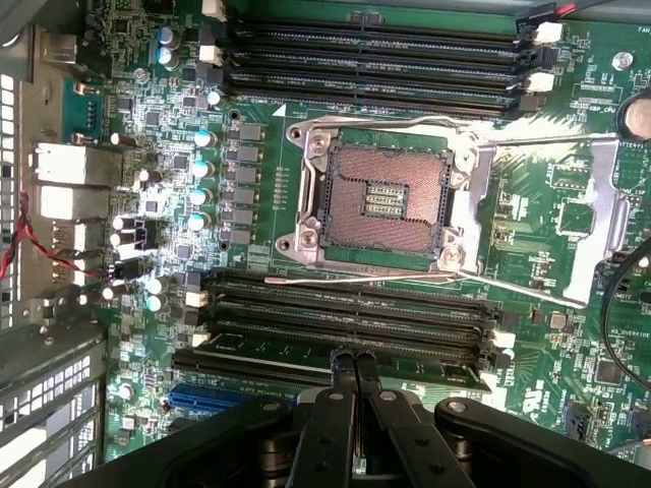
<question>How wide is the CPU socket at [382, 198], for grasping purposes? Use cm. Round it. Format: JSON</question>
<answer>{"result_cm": 6}</answer>
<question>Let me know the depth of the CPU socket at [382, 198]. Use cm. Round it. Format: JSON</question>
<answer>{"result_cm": 20}</answer>
